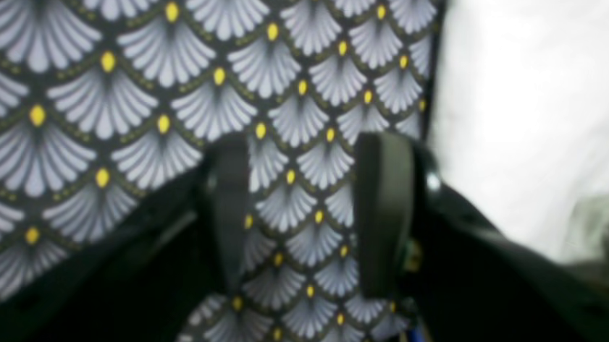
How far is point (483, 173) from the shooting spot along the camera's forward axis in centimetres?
20.6

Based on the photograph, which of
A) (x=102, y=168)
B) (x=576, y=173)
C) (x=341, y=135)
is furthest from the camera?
(x=576, y=173)

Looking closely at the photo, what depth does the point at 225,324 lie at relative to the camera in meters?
0.173

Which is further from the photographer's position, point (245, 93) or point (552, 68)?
point (552, 68)

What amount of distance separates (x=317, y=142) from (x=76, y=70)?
0.315ft

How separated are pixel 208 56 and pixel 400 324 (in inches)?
7.18

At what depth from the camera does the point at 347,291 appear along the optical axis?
20.5 cm

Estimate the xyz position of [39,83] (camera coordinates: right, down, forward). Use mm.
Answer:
(-83, -27, 123)

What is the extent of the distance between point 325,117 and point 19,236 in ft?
0.404

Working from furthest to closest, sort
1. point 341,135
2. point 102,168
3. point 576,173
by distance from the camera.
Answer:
point 576,173 > point 341,135 > point 102,168

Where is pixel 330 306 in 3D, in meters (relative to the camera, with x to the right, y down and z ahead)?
(0.013, 0.070, 0.201)

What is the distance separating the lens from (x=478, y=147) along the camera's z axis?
0.663ft

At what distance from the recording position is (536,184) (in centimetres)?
22.5

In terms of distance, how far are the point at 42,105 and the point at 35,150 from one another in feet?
0.048

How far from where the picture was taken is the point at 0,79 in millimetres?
119

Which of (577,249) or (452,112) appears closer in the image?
(452,112)

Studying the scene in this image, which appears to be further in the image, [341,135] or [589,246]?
[589,246]

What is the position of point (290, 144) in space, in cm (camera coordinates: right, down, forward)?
(-0.6, -1.1, 17.0)

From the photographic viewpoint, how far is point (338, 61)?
0.175 meters

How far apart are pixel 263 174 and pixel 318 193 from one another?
31 mm

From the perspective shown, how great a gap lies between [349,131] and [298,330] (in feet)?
0.332

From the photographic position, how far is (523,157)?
0.711ft

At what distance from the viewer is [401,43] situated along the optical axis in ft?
0.628
